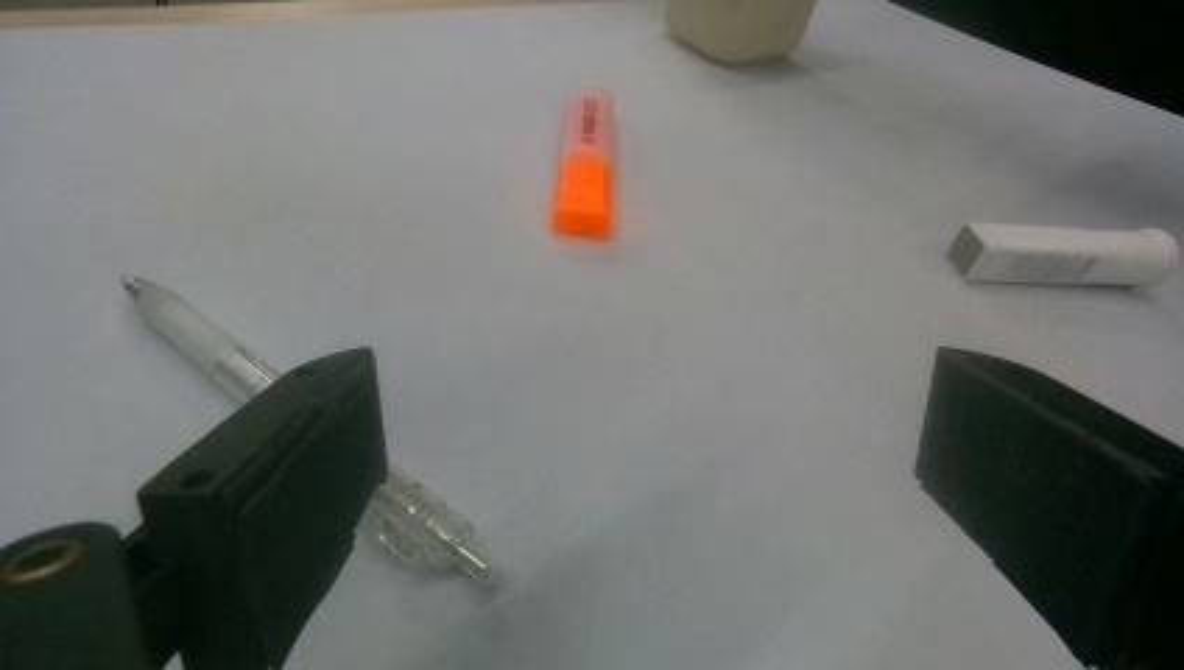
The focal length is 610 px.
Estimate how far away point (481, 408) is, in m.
0.178
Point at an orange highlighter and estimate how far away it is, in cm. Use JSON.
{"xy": [582, 216], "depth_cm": 23.9}
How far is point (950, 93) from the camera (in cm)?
43.0
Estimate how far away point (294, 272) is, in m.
0.208
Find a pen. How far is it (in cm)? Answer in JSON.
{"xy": [411, 523], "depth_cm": 14.8}
